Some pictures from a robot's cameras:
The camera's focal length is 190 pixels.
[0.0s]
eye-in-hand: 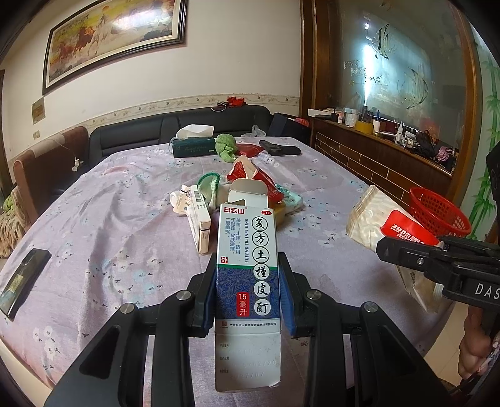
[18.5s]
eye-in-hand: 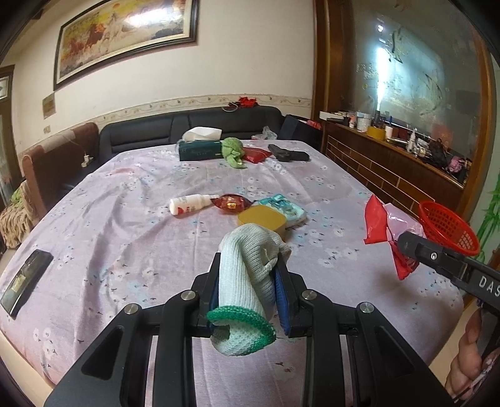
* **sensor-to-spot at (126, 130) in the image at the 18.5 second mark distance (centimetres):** 143
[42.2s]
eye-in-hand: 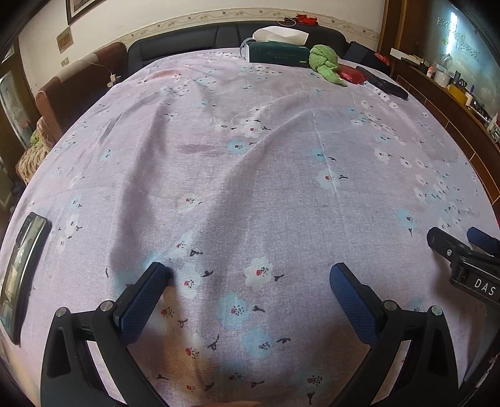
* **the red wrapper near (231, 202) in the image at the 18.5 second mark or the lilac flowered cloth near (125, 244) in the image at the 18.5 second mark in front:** lilac flowered cloth
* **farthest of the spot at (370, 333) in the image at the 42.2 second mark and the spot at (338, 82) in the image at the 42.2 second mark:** spot at (338, 82) in the image at the 42.2 second mark
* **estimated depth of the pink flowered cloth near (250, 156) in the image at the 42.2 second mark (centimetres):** 18
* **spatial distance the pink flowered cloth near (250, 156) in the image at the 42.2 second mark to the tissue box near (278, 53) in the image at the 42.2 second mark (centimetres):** 38
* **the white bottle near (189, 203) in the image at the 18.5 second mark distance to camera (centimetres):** 33
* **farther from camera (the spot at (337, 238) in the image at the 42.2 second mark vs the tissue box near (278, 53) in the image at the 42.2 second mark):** tissue box near (278, 53) in the image at the 42.2 second mark
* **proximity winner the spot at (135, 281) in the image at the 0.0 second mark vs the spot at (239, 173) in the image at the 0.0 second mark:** spot at (135, 281) in the image at the 0.0 second mark
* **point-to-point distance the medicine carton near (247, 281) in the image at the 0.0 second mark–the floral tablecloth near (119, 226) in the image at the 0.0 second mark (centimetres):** 29
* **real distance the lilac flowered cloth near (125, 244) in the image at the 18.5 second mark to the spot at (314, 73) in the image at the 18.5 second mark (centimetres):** 185
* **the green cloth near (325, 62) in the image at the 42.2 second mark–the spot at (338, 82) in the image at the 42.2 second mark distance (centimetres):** 6
